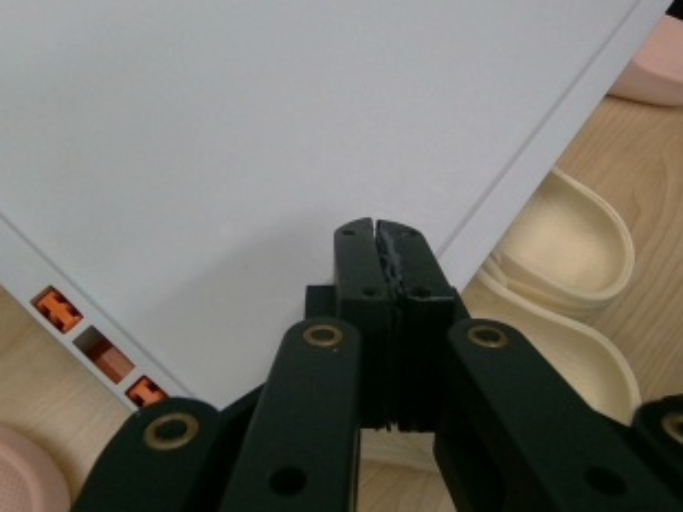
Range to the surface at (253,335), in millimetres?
I'd say 93 mm.
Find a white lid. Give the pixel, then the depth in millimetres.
(225,146), 111 mm
